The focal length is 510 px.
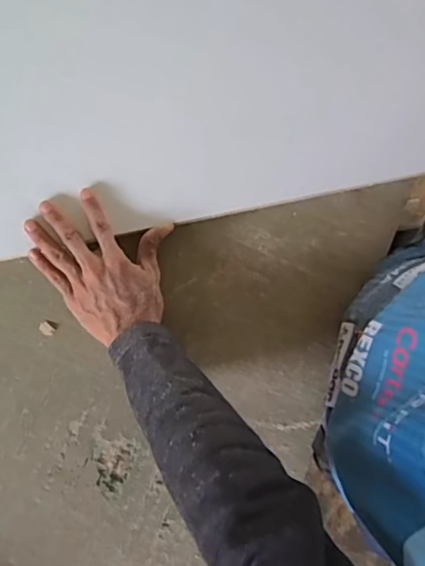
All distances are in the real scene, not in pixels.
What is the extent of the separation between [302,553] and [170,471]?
0.126 metres

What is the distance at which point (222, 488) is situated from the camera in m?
0.387

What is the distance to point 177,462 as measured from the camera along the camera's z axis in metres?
0.416

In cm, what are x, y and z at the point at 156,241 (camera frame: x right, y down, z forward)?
(-6.5, -4.7, 55.1)

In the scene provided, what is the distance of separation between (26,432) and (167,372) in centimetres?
18.4

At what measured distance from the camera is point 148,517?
21.41 inches

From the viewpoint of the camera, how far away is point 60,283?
20.89 inches

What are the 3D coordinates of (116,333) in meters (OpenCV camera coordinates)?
(-0.101, 0.050, 0.518)

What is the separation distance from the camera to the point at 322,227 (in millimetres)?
604

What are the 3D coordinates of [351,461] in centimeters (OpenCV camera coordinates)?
(10.1, 13.5, 42.6)

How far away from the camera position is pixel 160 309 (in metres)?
0.539

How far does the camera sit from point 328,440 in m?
0.475

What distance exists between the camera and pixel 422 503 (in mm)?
342

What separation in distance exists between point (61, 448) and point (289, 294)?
0.978 ft

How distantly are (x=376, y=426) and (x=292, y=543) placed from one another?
11.0 cm

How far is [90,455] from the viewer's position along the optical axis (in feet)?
1.773
